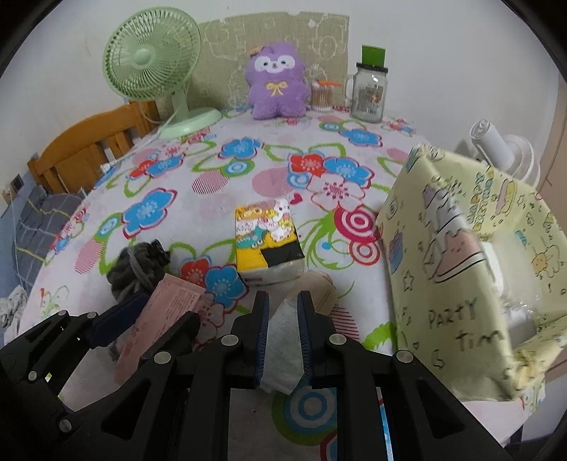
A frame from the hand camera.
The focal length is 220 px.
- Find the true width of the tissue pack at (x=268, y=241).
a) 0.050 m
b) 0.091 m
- a
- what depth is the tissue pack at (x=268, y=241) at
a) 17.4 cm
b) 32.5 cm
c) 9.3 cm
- a
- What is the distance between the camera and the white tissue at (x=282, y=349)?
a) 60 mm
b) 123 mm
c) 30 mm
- b
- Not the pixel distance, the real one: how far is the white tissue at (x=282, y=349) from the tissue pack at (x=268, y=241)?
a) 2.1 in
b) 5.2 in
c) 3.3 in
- c
